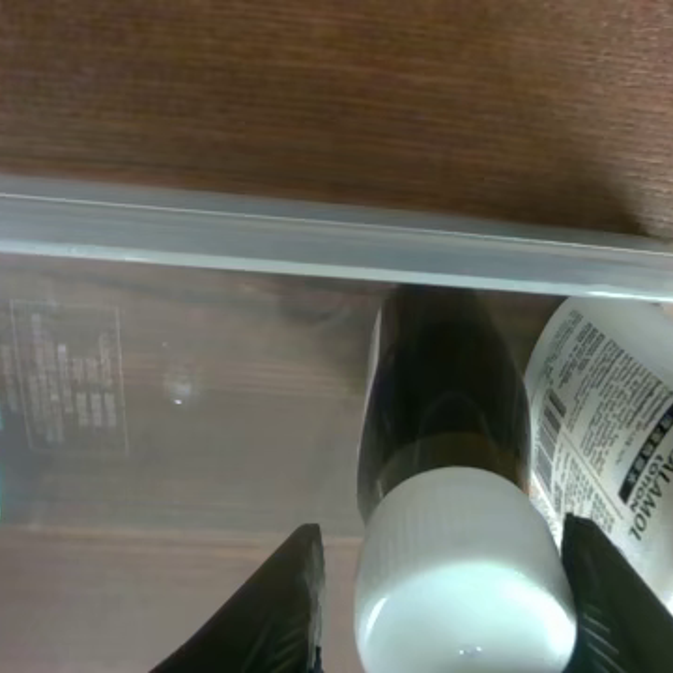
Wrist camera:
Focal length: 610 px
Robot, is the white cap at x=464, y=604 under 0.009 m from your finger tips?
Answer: no
